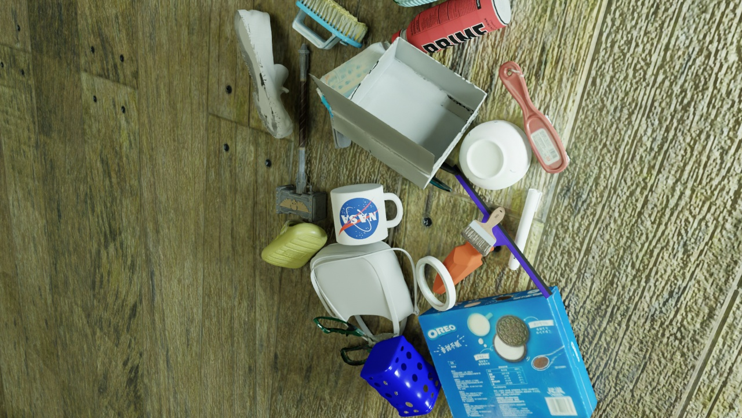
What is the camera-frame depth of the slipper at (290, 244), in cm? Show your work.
Opposite edges: (313, 223), (277, 266)
Actual size across the view ≈ 10.8 cm
Size in pixels = √((313 − 277)² + (266 − 223)²) = 56 px
Focal length ≈ 530 px
Depth = focal length × actual size / size in pixels = 530 × 10.8 / 56 = 102.2 cm
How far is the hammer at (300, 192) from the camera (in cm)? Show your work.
Opposite edges: (303, 44), (303, 219)
Actual size across the view ≈ 32.8 cm
Size in pixels = 219 − 44 = 175 px
Depth = focal length × actual size / size in pixels = 530 × 32.8 / 175 = 99.3 cm
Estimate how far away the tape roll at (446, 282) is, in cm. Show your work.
Opposite edges: (422, 257), (448, 309)
Actual size across the view ≈ 9.6 cm
Size in pixels = √((448 − 422)² + (309 − 257)²) = 58 px
Depth = focal length × actual size / size in pixels = 530 × 9.6 / 58 = 87.7 cm
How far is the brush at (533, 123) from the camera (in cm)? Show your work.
Opposite edges: (505, 62), (560, 172)
Actual size across the view ≈ 17.4 cm
Size in pixels = √((560 − 505)² + (172 − 62)²) = 123 px
Depth = focal length × actual size / size in pixels = 530 × 17.4 / 123 = 75.0 cm
